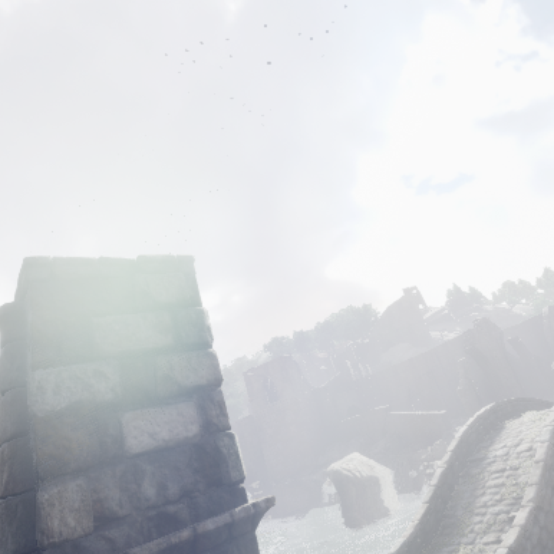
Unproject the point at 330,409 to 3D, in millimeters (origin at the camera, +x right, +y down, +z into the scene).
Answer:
(5790, 14438, 53640)

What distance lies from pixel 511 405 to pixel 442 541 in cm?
718

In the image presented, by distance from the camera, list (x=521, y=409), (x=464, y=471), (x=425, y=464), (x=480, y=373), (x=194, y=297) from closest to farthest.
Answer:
(x=194, y=297) → (x=464, y=471) → (x=521, y=409) → (x=425, y=464) → (x=480, y=373)

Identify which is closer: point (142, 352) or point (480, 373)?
point (142, 352)

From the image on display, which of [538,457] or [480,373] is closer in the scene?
[538,457]

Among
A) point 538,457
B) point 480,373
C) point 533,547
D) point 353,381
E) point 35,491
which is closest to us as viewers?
point 35,491

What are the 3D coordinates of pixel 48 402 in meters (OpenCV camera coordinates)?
(-2.79, 1.49, 5.73)

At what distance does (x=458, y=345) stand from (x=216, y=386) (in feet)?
152

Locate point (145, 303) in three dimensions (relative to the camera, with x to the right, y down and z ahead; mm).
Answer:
(-1989, 376, 6937)

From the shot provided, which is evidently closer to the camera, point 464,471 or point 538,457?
point 538,457

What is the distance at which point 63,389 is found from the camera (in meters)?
5.88

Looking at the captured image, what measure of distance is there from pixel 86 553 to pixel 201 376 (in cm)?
240

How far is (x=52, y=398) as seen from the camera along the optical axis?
5.77 metres

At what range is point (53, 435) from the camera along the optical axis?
566cm

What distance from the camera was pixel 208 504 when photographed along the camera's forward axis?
636 cm

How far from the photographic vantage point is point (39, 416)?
5.66 meters

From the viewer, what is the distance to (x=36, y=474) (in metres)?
5.44

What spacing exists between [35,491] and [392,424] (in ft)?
137

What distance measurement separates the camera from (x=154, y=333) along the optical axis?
6842 millimetres

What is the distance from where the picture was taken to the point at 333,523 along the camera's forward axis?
3182 cm

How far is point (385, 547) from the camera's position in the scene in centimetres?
2561

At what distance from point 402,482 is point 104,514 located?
33913mm

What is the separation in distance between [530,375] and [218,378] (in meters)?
42.6
